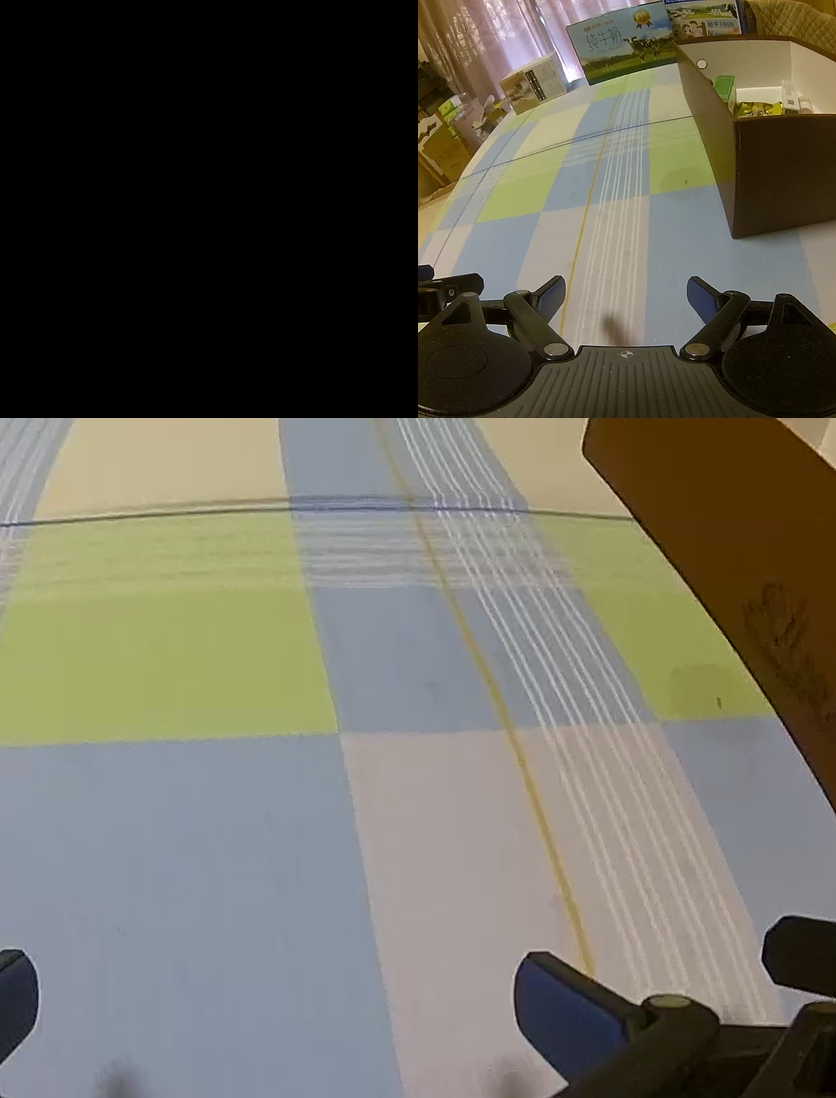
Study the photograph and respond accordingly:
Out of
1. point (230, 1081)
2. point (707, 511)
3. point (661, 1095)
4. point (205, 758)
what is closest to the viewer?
point (661, 1095)

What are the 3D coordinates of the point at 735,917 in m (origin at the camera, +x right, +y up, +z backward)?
(0.124, -0.059, -0.258)

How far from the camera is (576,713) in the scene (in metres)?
0.316

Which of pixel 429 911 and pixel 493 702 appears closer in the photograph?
pixel 429 911

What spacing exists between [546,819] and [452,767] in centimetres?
4.1

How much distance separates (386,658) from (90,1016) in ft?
0.632

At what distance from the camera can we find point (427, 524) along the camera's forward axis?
1.308 feet

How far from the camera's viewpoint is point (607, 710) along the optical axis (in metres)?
0.320

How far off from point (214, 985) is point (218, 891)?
34 millimetres

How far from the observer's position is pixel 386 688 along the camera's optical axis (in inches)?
12.03

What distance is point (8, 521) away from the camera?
1.145ft

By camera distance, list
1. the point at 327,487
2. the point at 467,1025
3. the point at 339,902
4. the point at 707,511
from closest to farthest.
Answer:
the point at 467,1025 < the point at 339,902 < the point at 707,511 < the point at 327,487

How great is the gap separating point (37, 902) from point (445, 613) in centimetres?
22.5

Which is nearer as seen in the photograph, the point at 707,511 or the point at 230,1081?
the point at 230,1081

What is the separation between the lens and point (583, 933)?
0.798 feet

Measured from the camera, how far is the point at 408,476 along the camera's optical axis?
1.420 ft

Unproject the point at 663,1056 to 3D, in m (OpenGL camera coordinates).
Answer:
(0.032, -0.036, -0.083)

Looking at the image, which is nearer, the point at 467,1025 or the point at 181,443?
the point at 467,1025

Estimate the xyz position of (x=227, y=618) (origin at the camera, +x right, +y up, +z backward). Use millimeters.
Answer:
(-85, 64, -320)

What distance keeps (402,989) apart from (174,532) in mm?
267

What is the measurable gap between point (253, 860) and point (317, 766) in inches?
1.88

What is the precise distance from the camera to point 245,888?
0.760ft

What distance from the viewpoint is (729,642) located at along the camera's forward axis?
1.236 feet
